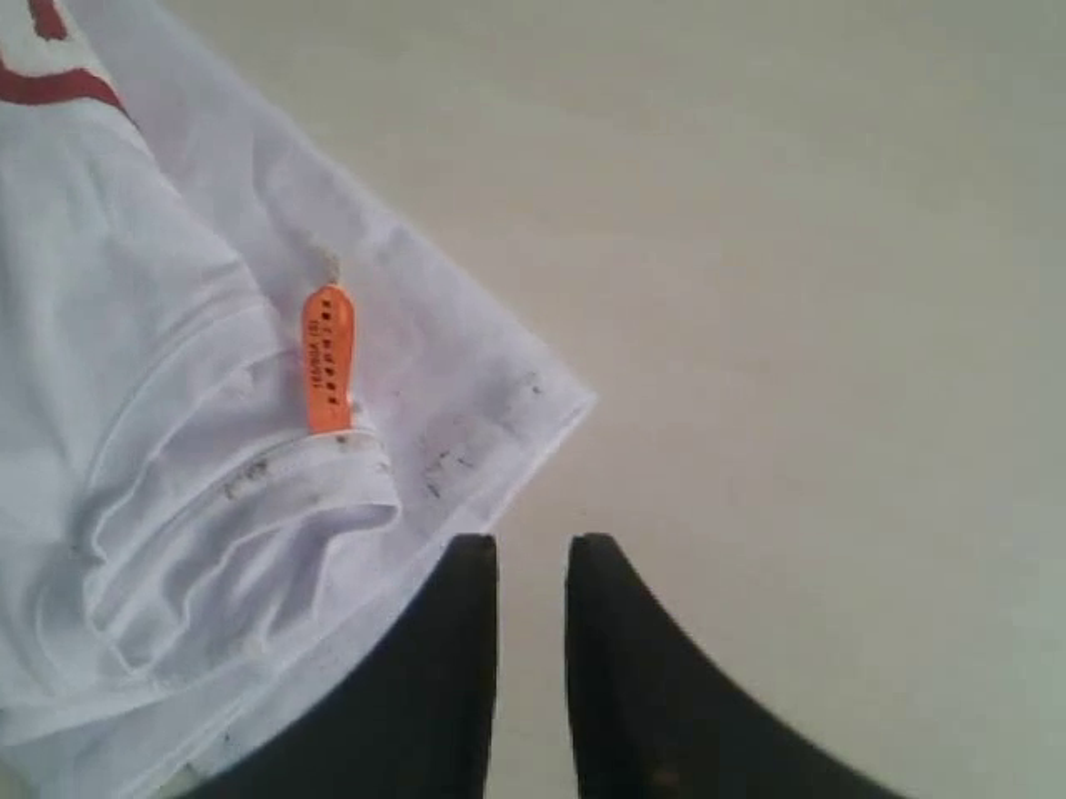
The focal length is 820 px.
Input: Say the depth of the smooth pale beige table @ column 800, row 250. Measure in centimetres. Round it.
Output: The depth is 30 cm.
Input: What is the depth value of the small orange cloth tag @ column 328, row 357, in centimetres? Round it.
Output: Maybe 29 cm.
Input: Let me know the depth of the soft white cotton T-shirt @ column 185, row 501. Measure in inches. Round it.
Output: About 11 in from the camera.
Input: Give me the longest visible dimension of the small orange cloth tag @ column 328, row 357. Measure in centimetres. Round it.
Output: 5 cm, roughly.
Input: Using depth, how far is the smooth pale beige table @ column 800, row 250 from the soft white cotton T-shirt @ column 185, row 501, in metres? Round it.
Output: Around 0.23 m.
